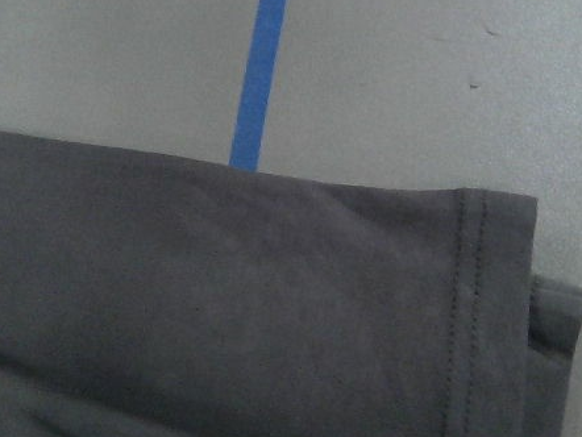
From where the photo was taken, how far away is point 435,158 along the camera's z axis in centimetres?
19.9

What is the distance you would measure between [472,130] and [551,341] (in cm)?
7.1

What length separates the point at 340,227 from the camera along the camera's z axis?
0.196 meters

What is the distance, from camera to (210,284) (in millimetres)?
197

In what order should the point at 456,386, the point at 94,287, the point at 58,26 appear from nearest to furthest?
1. the point at 456,386
2. the point at 94,287
3. the point at 58,26

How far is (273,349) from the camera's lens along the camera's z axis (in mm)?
188

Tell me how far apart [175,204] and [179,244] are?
0.55 inches

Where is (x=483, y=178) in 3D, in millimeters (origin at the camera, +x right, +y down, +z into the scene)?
(62, -13, 195)

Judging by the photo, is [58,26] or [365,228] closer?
[365,228]

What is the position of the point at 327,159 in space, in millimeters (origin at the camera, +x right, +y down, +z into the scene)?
(12, -20, 204)

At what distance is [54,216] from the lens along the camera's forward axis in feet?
0.692

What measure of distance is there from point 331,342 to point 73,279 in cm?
8.8

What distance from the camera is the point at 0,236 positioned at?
0.211m

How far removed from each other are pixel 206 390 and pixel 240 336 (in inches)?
0.75

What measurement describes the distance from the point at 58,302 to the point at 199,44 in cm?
10.3

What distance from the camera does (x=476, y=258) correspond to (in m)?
0.185

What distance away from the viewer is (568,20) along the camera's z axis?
205mm

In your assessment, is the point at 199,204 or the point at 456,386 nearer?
the point at 456,386

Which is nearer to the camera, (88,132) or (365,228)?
(365,228)

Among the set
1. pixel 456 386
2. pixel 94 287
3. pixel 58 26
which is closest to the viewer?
pixel 456 386

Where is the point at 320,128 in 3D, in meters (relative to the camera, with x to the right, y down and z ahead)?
(0.010, -0.031, 0.207)

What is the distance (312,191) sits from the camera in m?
0.201

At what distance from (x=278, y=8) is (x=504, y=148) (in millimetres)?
96
